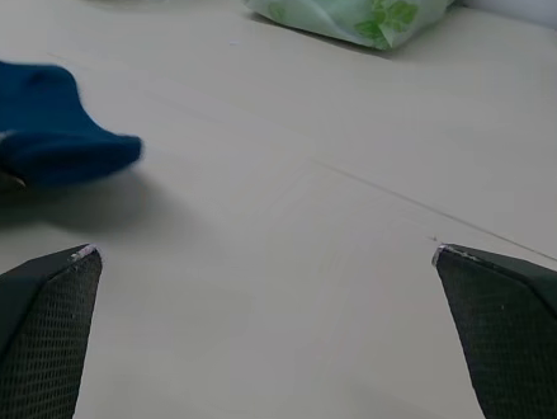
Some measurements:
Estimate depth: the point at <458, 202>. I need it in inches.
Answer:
10.5in.
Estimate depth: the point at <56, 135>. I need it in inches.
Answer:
7.4in.
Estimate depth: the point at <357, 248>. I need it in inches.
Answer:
8.9in.
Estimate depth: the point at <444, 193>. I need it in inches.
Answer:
10.7in.
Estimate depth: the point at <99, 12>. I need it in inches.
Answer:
15.9in.
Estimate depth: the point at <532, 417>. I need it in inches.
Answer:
2.9in.
